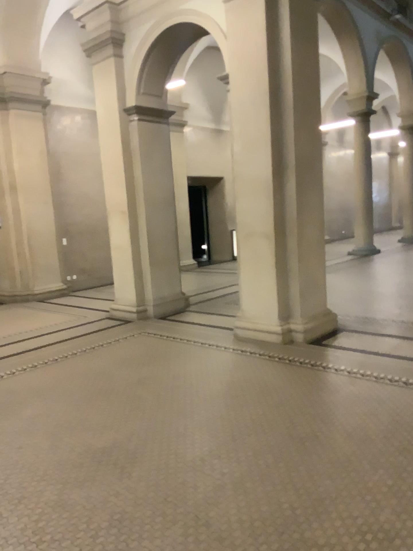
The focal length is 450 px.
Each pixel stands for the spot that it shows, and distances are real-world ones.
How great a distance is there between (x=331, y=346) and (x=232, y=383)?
54.8 inches

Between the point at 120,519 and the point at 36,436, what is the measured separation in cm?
125

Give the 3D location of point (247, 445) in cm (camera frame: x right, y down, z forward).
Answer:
(28, 117, 297)

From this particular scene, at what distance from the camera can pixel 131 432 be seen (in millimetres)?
3250

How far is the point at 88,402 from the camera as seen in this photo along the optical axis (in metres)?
3.83

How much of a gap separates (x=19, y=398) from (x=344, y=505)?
2.92m

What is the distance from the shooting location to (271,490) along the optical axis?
2.48 metres

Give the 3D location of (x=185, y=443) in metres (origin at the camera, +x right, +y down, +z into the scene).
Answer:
(-0.14, 1.18, 3.05)

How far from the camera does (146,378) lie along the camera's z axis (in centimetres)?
431

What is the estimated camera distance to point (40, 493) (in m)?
2.61

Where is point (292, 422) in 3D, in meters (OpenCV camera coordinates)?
(0.63, 1.10, 3.25)

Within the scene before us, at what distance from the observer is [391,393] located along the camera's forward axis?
11.9ft

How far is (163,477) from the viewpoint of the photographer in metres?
2.67

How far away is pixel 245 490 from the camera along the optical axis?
249 centimetres

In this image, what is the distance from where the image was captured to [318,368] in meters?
4.36
